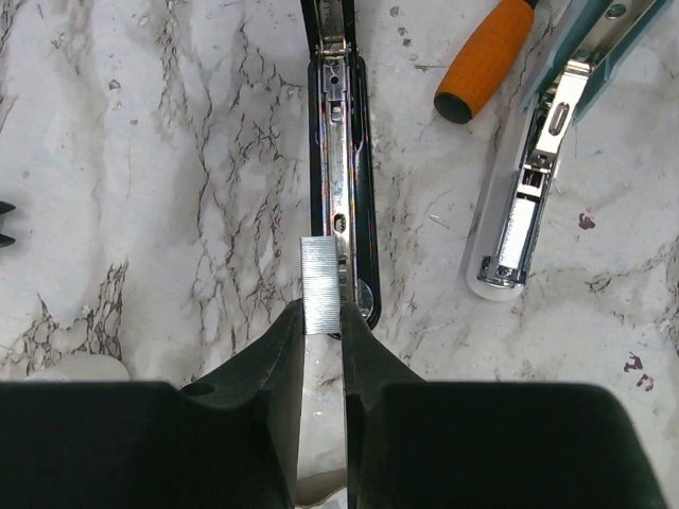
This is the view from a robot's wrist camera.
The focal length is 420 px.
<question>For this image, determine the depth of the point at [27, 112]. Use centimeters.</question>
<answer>24.6 centimeters</answer>
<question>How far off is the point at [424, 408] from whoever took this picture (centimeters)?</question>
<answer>3.3 centimeters</answer>
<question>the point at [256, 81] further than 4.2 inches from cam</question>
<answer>Yes</answer>
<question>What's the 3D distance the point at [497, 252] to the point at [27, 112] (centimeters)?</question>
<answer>28.0 centimeters</answer>
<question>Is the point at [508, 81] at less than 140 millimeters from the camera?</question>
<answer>No</answer>
